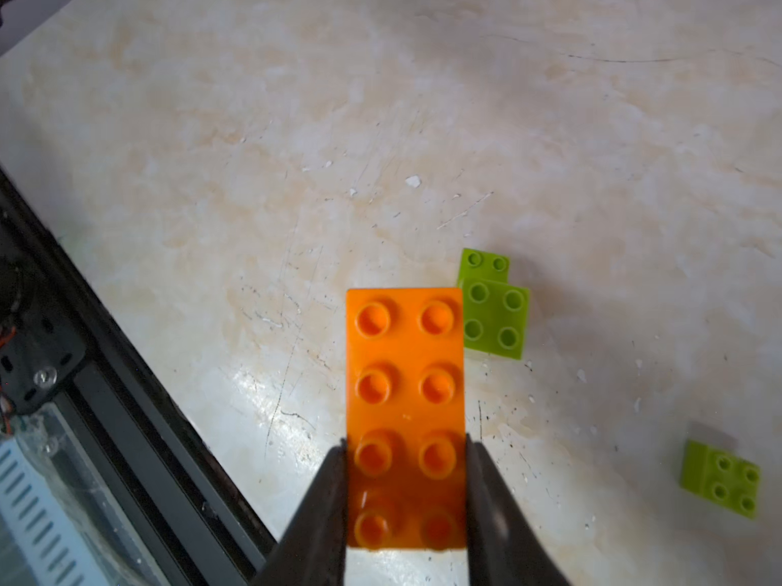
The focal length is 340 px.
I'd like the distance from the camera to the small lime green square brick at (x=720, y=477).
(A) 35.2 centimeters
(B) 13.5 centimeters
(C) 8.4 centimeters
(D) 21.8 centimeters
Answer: D
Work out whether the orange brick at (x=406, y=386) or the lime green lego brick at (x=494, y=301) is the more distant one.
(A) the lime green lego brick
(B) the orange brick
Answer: A
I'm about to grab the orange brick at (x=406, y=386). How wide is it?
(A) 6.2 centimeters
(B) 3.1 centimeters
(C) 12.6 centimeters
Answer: B
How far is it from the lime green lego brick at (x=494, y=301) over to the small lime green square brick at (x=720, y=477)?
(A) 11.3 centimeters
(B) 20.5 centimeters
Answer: B
